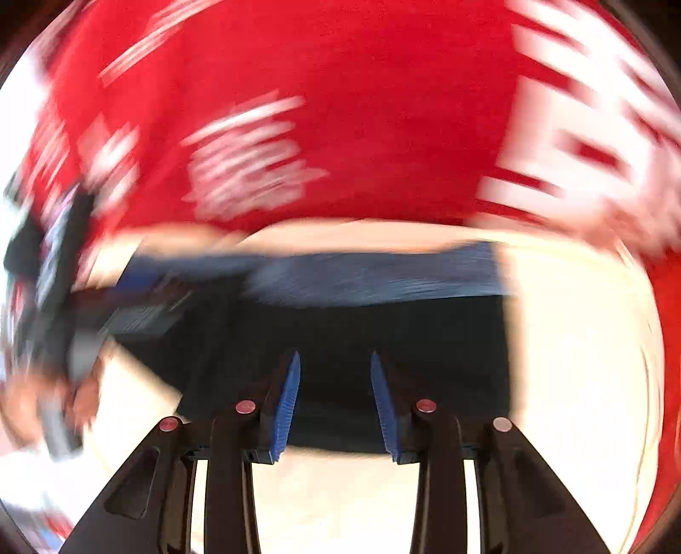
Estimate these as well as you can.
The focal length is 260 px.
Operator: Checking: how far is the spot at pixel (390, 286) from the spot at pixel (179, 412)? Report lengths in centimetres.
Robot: about 25.5 centimetres
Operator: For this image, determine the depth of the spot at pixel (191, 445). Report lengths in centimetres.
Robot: about 6.1 centimetres
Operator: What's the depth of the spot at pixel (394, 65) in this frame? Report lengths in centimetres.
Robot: about 13.8 centimetres
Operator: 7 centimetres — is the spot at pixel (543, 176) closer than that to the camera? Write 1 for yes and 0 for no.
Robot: 0
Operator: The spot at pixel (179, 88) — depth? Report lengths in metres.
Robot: about 0.201 metres
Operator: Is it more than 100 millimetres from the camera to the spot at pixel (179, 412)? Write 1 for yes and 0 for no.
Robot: 1
